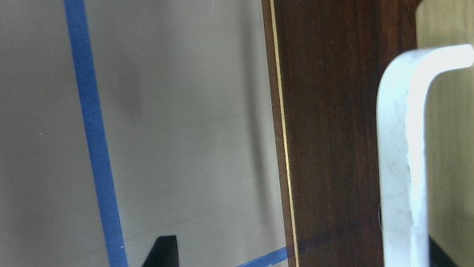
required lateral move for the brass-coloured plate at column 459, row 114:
right
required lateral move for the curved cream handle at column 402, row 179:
right
